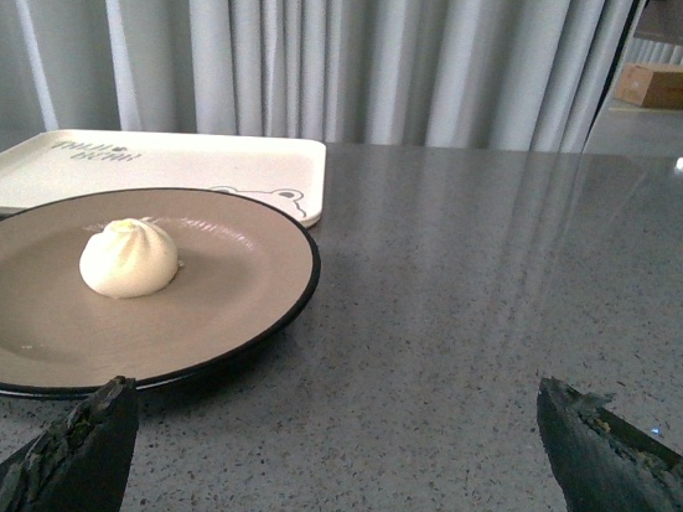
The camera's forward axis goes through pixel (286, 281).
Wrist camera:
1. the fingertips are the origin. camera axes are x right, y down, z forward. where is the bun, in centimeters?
-9.9, -3.6, 18.6
